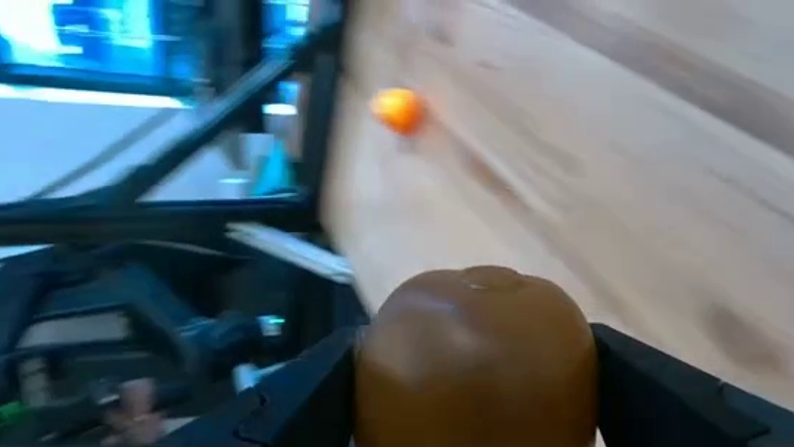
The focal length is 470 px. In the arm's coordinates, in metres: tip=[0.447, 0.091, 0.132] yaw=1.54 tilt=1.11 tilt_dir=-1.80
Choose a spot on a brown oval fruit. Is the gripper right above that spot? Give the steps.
Brown oval fruit: pixel (477, 399)
Where the gripper would land: (787, 283)
Error right in the image ≈ 0.027 m, after correcting for the viewing angle (in raw pixels, the point is left of the landing spot)
Error up in the image ≈ 0.001 m
Image right, in the arm's axes = (cos(yaw), sin(yaw)) = (cos(1.54), sin(1.54)) = (0.031, 1.000)
Image up, in the arm's axes = (-sin(yaw), cos(yaw)) = (-1.000, 0.031)
Move = error right × image right + error up × image up = 0.027 × (0.031, 1.000) + 0.001 × (-1.000, 0.031) = (0.000, 0.027) m
Target = tip + move = (0.447, 0.091) + (0.000, 0.027) = (0.447, 0.118) m
Distance to move = √(0.000² + 0.027²) = 0.027 m
Lined up (within 0.02 m)? 0.027 ≥ 0.02, so no
